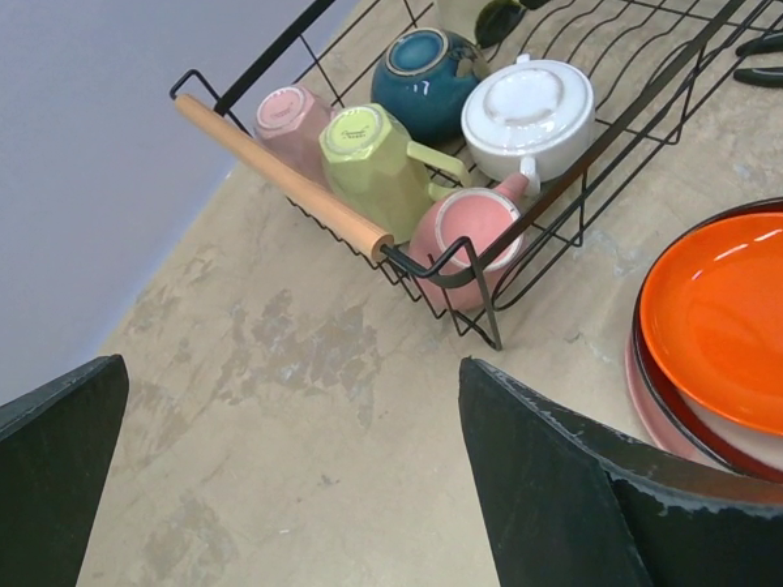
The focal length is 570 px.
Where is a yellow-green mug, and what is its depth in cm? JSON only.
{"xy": [377, 176], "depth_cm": 44.5}
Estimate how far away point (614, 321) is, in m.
0.429
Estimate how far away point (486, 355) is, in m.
0.458
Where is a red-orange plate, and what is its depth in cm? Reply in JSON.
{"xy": [754, 286], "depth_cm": 36.2}
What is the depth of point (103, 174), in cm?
60.4
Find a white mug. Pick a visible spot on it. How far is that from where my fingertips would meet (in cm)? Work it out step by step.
Where the fingertips would meet: pixel (289, 369), depth ≈ 14.8 cm
White mug: pixel (527, 118), depth ≈ 45.8 cm
Ahead = object depth - fingertip depth = 45.8 - 14.8 = 31.0 cm
Right of the fingertips ≈ 17.9 cm
Down from the fingertips ≈ -15.4 cm
Distance = √(ahead² + right² + down²) = √(31.0² + 17.9² + (-15.4)²) = 39.0 cm
